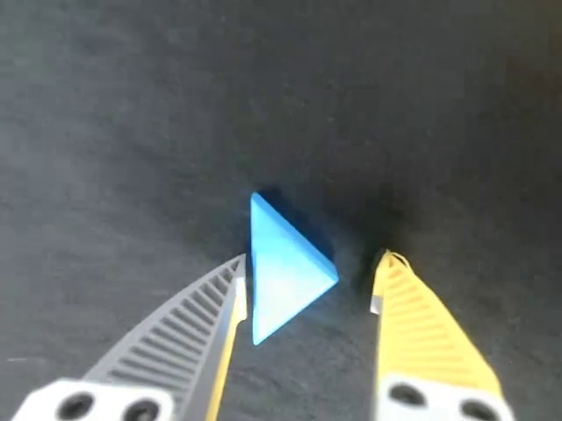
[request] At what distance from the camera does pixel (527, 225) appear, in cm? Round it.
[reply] 10 cm
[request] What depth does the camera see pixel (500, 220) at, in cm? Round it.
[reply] 10 cm
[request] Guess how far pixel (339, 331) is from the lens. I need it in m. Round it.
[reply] 0.12 m
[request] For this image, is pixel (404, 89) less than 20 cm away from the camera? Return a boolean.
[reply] true
